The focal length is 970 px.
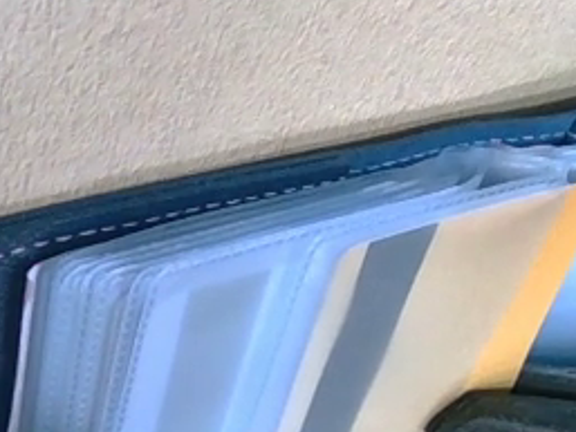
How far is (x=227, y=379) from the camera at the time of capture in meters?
0.138

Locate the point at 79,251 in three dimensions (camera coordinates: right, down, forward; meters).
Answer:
(-0.026, 0.004, 0.117)

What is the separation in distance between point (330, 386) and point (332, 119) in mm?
45

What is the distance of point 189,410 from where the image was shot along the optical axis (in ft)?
0.447

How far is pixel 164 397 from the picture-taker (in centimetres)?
13.0

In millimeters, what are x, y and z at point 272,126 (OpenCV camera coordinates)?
(-3, -11, 129)

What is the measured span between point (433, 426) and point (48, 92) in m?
0.114

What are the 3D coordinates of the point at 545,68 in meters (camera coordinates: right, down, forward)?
(0.038, -0.022, 0.159)

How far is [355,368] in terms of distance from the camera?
0.519 feet

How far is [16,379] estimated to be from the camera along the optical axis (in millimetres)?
122

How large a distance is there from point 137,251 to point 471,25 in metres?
0.057

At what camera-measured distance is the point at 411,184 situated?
145 millimetres

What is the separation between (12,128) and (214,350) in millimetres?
44

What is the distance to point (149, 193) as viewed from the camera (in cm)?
12.1

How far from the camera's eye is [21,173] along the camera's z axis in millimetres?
108

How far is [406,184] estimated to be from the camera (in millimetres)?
145
